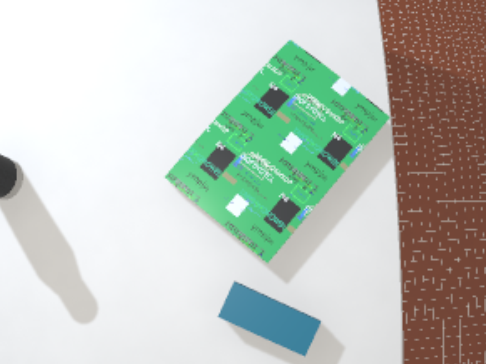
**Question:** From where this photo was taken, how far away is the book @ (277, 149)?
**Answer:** 474 mm

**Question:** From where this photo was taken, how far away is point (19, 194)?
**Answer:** 500 mm

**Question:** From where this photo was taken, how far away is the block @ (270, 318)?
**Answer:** 438 mm

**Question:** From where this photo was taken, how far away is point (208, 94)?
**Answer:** 508 mm

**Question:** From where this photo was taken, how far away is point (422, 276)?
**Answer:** 1229 mm

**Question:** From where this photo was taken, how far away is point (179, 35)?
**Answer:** 523 mm

